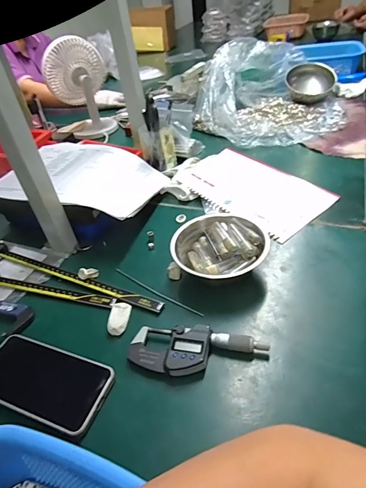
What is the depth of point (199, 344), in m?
0.35
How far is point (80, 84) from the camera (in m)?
0.85
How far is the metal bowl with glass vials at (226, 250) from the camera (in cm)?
45.1
